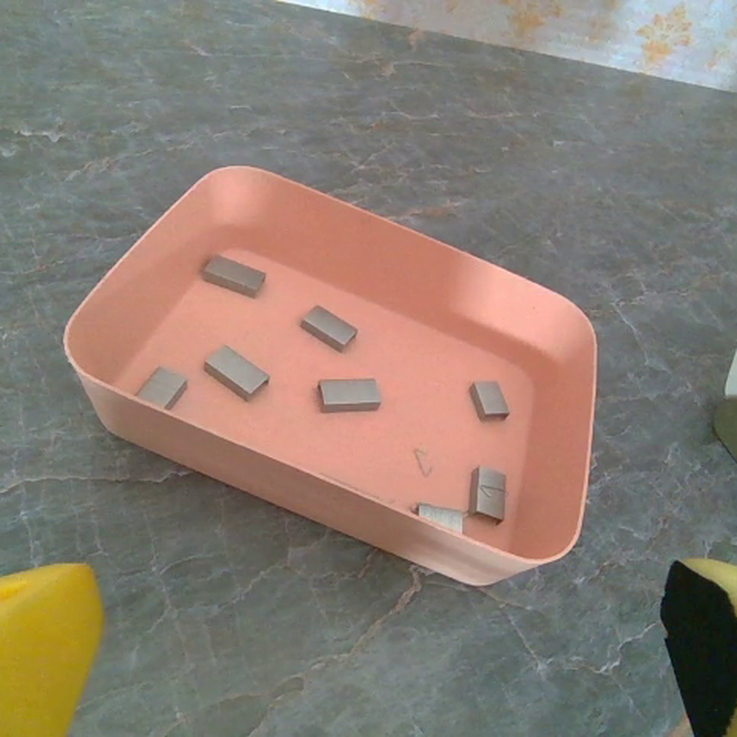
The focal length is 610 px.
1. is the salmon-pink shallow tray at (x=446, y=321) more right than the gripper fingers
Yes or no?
Yes.
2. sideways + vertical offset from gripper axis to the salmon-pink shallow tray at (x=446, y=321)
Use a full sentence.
To line the gripper up with the salmon-pink shallow tray at (x=446, y=321) in its own frame, it should move 31 mm to the right and 33 mm down.
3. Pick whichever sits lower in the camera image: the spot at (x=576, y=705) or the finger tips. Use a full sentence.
The spot at (x=576, y=705) is lower in the camera image.
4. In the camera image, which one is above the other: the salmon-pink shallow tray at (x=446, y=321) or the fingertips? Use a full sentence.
The salmon-pink shallow tray at (x=446, y=321) appears above the fingertips in the camera image.
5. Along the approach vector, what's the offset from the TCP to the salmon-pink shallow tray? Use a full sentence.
The gripper's remaining advance to be level with the salmon-pink shallow tray is 202 mm.
